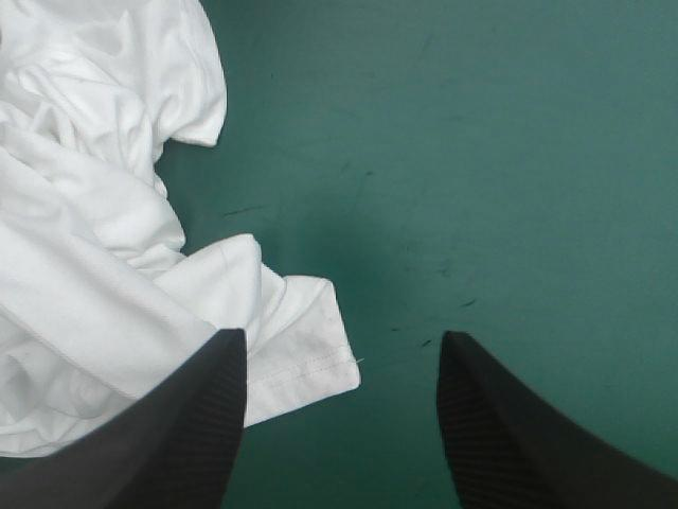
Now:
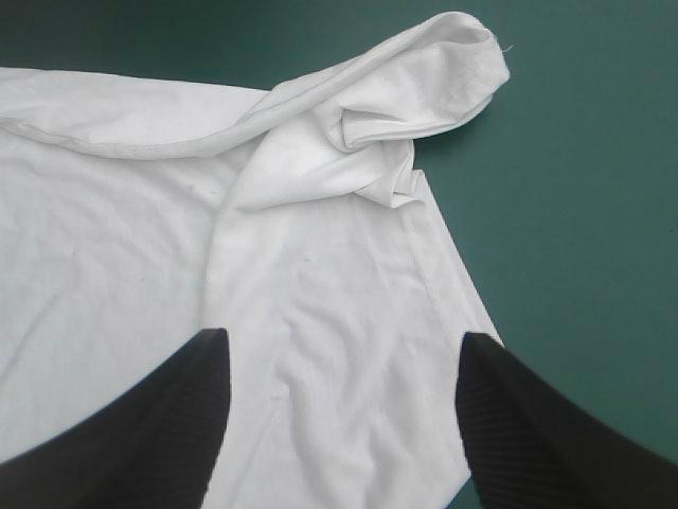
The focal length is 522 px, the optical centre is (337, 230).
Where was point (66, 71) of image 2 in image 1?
out of view
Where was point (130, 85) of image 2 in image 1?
out of view
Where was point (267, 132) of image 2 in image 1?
out of view
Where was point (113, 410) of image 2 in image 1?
on the gripper
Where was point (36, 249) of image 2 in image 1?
out of view
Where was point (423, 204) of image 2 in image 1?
out of view
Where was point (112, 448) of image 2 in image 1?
on the gripper
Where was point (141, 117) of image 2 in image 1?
out of view
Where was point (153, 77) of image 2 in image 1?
out of view
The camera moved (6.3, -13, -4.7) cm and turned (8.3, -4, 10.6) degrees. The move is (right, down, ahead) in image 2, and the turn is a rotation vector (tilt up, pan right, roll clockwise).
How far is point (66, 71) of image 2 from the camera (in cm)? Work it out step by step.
Same point in image 1: out of view, so can't triangulate
Estimated depth ≈ 37.9 cm
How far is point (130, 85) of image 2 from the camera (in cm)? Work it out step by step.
Same point in image 1: out of view, so can't triangulate
Estimated depth ≈ 37.4 cm
